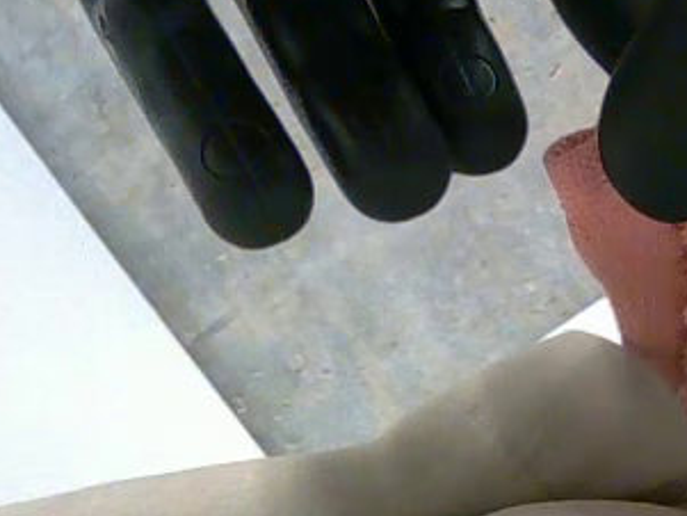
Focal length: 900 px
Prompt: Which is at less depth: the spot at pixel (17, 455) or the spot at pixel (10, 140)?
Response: spot at pixel (17, 455)

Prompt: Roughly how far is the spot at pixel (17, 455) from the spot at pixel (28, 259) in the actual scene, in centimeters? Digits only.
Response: 13.4

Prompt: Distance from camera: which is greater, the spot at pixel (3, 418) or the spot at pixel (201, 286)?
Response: spot at pixel (201, 286)

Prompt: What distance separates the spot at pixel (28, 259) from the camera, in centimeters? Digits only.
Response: 56.9

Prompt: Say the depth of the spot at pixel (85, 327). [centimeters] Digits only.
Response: 57.4

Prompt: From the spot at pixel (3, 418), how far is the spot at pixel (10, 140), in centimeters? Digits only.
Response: 20.6

